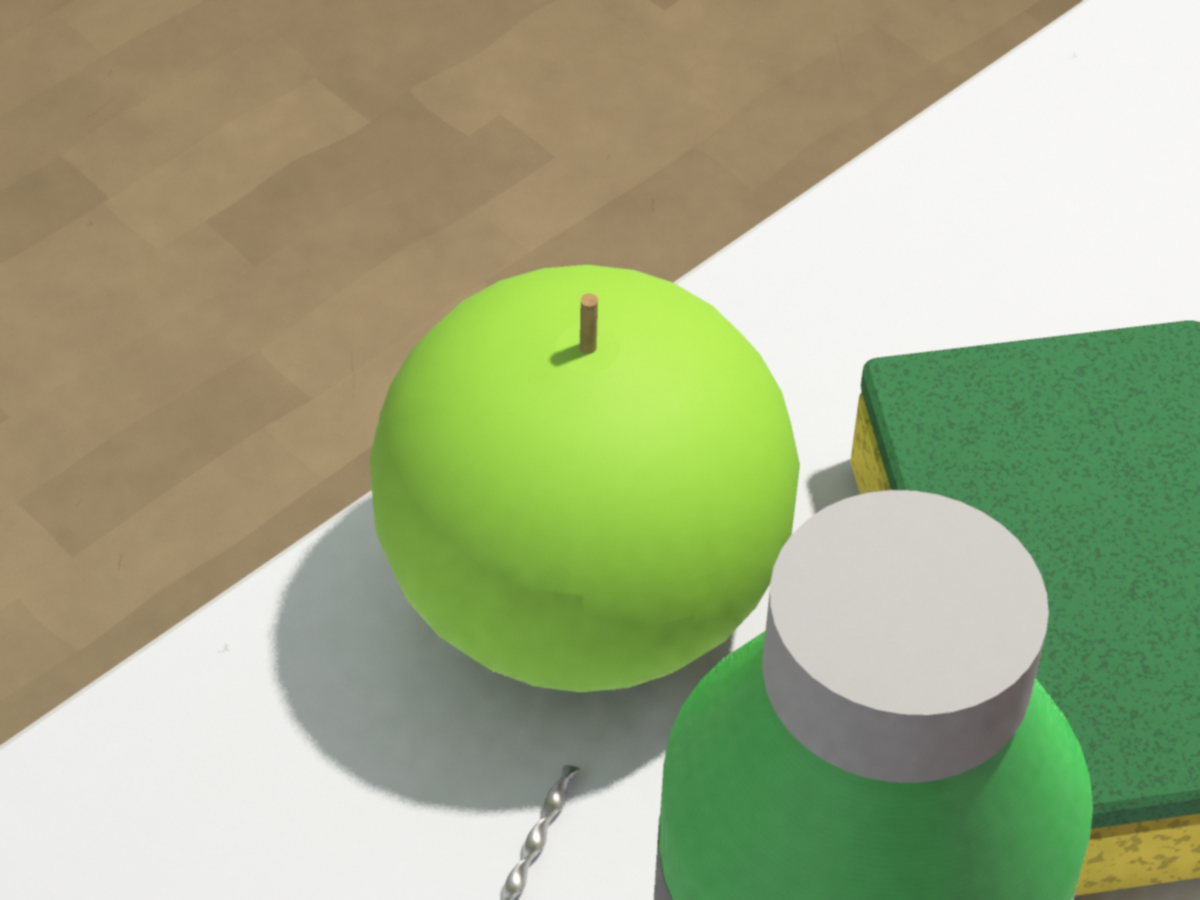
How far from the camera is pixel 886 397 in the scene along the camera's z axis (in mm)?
466

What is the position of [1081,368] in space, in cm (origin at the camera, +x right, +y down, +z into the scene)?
(7.6, -1.3, 47.0)

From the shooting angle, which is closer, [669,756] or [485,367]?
[669,756]

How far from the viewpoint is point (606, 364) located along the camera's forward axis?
1.392ft

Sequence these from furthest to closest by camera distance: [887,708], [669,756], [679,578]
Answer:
[679,578] → [669,756] → [887,708]

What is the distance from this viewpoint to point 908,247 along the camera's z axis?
1.709 ft

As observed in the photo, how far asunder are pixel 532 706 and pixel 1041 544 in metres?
0.081

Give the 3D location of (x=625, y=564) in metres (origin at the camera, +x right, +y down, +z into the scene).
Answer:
(0.004, 0.016, 0.420)

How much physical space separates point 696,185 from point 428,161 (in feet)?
0.535

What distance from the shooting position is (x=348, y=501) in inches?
64.86

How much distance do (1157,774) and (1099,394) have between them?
0.070 metres

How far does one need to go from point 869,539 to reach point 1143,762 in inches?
4.44

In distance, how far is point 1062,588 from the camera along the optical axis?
44.3 cm

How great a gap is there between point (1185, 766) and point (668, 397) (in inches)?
3.54

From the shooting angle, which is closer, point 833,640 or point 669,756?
point 833,640

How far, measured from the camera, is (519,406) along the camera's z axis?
421mm

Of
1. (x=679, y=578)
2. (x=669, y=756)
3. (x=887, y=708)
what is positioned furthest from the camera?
(x=679, y=578)

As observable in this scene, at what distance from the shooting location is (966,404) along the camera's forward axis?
0.465 m

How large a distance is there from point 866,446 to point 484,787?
3.24 inches

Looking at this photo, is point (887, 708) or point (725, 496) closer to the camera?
point (887, 708)

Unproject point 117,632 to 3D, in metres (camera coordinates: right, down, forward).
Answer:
(-0.256, 0.097, 1.589)

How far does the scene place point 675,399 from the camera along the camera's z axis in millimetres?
423

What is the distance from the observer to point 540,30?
1.889m
